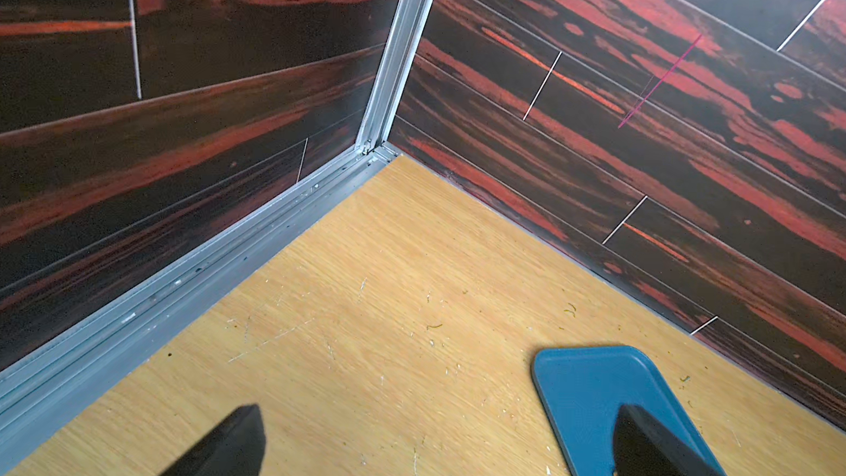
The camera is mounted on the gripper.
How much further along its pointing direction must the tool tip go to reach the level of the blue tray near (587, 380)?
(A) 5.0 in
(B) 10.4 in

B

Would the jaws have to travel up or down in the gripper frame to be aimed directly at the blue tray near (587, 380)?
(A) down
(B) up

A

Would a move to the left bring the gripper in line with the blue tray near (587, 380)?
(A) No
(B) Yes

A

